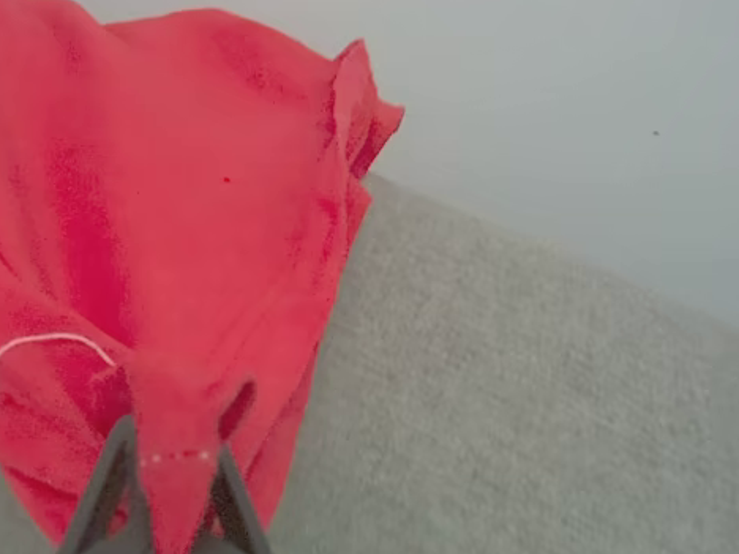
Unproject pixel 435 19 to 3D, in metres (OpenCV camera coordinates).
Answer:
(0.029, -0.121, 0.393)

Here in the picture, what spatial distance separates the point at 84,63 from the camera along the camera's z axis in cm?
23.5

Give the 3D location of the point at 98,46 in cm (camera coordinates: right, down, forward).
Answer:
(-8.5, -7.5, 24.1)

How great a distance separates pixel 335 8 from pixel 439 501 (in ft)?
0.922

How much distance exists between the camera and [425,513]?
0.182 metres

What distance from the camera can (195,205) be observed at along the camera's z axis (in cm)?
21.2

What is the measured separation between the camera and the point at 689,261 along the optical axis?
45.9cm

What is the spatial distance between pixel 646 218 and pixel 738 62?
89 millimetres

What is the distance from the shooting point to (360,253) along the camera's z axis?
0.777 ft

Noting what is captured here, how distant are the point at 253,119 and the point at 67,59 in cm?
6.3

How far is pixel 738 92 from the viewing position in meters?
0.392

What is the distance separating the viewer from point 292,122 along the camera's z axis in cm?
25.9

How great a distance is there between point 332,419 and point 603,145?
27.8 cm

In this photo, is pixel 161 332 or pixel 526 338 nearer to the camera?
pixel 161 332

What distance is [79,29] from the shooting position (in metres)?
0.243

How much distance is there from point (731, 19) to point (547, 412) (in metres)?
0.232

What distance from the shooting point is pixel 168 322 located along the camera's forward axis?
0.583ft

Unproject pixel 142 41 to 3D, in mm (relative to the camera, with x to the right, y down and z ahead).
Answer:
(-76, -81, 261)

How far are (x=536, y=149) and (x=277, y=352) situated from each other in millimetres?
283

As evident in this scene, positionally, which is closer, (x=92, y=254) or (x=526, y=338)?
(x=92, y=254)
